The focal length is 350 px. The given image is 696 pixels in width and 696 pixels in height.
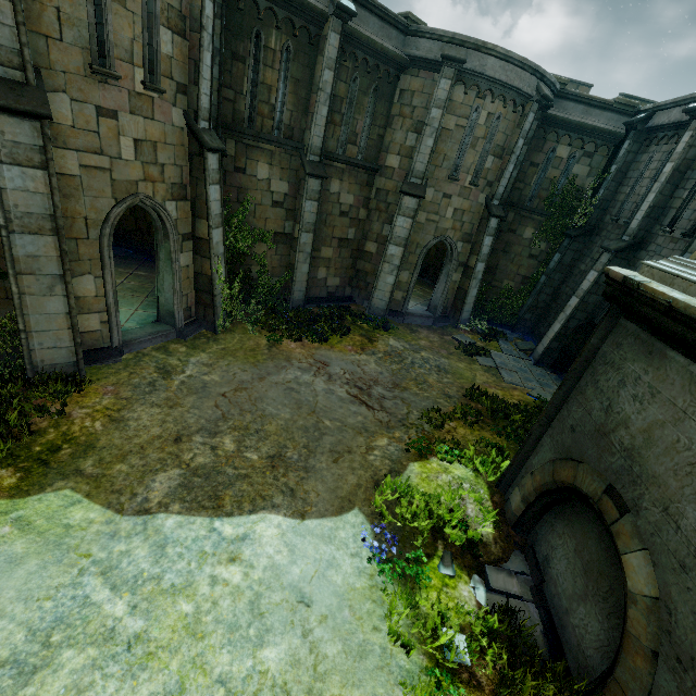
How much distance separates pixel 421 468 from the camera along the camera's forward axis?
7.60 metres

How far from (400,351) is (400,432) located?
4.93 meters

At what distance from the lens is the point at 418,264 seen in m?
15.6

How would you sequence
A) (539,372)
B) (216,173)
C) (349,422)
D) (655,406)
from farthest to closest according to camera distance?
(539,372)
(216,173)
(349,422)
(655,406)

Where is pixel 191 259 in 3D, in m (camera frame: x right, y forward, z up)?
(-4.68, 10.44, 2.66)

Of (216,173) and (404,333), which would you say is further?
(404,333)

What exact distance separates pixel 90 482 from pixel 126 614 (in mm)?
2618

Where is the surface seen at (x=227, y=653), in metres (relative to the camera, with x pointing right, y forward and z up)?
(-1.43, 4.14, -3.63)

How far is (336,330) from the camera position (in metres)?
13.0

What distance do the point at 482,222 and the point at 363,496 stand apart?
13.5 m

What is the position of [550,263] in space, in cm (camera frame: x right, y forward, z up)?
(988, 1695, 411)

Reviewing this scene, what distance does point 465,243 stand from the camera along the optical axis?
1594 centimetres

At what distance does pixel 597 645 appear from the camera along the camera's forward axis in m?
4.81

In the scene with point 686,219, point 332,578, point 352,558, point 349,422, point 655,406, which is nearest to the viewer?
point 655,406

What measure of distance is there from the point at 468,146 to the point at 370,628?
15.4 metres

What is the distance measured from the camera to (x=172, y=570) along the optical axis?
4.84 meters

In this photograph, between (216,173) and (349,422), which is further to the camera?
(216,173)

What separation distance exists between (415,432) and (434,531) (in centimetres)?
258

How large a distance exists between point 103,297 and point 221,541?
658 centimetres

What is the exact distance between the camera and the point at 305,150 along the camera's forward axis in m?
12.2

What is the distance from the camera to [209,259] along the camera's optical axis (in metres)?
10.4

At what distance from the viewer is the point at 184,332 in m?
10.7
